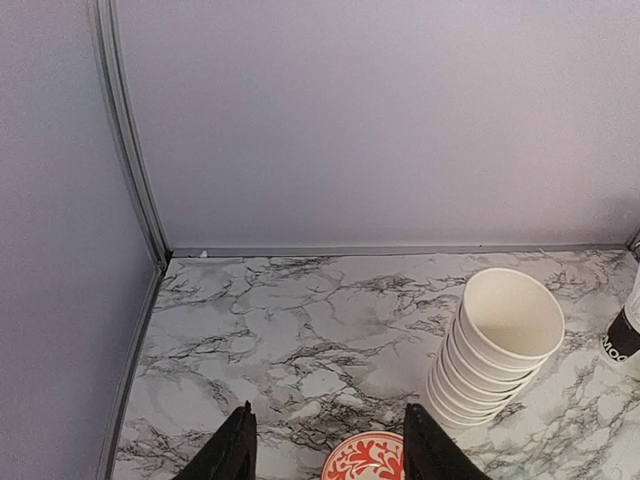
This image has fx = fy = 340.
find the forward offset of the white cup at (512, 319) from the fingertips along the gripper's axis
about 165 millimetres
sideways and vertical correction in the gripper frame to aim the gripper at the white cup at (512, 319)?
right 174 millimetres, down 91 millimetres
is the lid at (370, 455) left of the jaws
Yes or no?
no
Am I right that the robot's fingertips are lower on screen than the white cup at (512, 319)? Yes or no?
yes
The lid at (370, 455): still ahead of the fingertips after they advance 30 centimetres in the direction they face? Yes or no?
no
